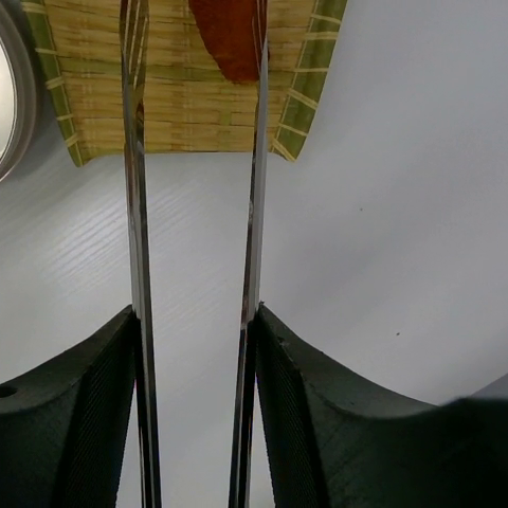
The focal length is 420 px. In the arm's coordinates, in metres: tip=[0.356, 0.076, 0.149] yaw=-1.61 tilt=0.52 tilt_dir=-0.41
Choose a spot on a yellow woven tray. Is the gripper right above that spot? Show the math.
Yellow woven tray: at (198, 111)
Going straight down, the gripper lands at: (154, 212)
Error right in the image: about 0.024 m
Error up in the image: about 0.063 m
Image right, in the arm's axes = (cos(yaw), sin(yaw)) = (cos(-1.61), sin(-1.61)) = (-0.039, -0.999)
Image up, in the arm's axes = (-sin(yaw), cos(yaw)) = (0.999, -0.039)
Move = error right * image right + error up * image up = 0.024 * (-0.039, -0.999) + 0.063 * (0.999, -0.039) = (0.062, -0.026) m
Target = tip + move = (0.356, 0.076) + (0.062, -0.026) = (0.418, 0.050) m
Length of the move = sqrt(0.062^2 + (-0.026)^2) = 0.067 m
Lined up (within 0.02 m)? 0.067 >= 0.02, so no
